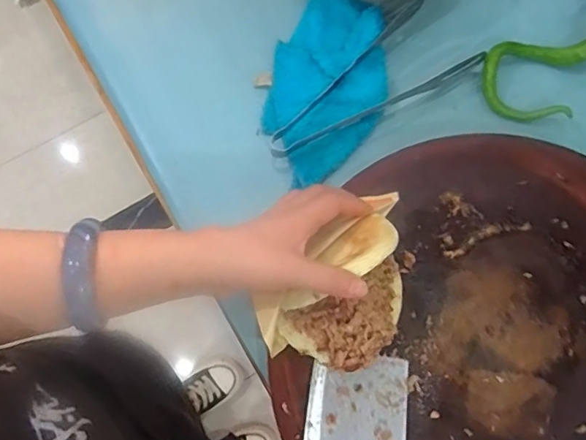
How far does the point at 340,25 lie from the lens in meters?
0.549

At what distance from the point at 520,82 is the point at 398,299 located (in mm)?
278

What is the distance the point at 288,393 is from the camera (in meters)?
0.422

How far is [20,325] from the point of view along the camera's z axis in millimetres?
317

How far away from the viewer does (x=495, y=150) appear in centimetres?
47.5

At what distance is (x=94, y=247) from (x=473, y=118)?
1.252ft

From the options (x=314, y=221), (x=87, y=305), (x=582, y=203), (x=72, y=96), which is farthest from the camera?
(x=72, y=96)

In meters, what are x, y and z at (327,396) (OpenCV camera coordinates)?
(0.028, 0.141, 0.414)

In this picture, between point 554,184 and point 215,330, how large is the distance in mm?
937

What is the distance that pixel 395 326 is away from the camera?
0.430m

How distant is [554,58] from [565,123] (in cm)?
7.0

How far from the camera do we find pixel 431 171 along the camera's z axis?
469mm

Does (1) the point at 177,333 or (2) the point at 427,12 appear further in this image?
(1) the point at 177,333

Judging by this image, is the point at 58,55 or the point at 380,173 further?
the point at 58,55

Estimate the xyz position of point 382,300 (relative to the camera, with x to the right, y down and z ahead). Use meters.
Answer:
(0.074, 0.066, 0.426)

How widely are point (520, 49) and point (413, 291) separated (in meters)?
0.279

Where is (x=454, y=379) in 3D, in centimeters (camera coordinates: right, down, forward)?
(13.4, 13.2, 42.6)

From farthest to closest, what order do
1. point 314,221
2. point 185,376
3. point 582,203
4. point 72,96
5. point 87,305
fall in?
point 72,96, point 185,376, point 582,203, point 314,221, point 87,305

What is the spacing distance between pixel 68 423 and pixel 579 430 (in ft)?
1.256

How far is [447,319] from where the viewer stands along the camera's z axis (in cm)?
43.8

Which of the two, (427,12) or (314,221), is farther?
(427,12)

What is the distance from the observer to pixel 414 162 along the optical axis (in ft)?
1.547

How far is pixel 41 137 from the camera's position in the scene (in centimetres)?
146.3
